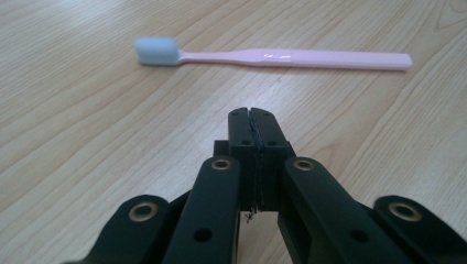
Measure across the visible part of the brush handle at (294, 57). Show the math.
Real span ≈ 16.1 cm
Opposite edges: (179, 54), (411, 62)
Apparent span = sqrt((411 - 179)^2 + (62 - 54)^2) = 232 px
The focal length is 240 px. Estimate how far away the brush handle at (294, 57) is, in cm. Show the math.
Distance = focal length * real span / apparent span = 240 * 16.1 / 232 = 16.7 cm
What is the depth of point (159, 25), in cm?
17.4
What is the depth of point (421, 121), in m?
0.15
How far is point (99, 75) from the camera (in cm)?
15.6
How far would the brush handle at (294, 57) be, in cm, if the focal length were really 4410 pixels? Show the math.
Distance = focal length * real span / apparent span = 4410 * 16.1 / 232 = 306.0 cm
